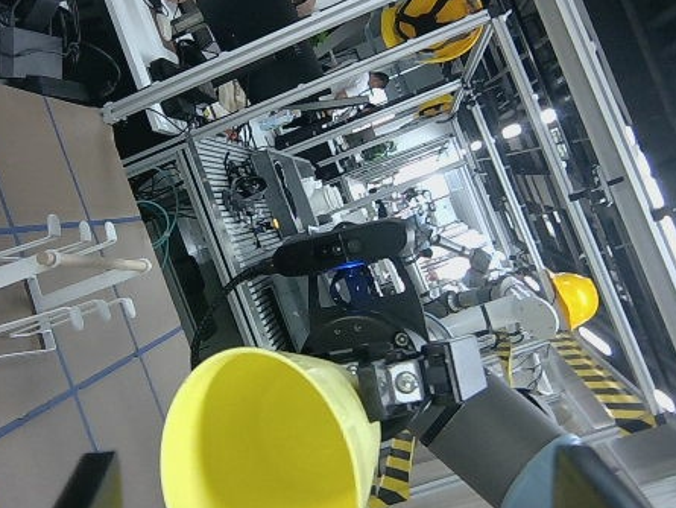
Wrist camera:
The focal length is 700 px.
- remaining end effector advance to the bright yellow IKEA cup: 10 centimetres
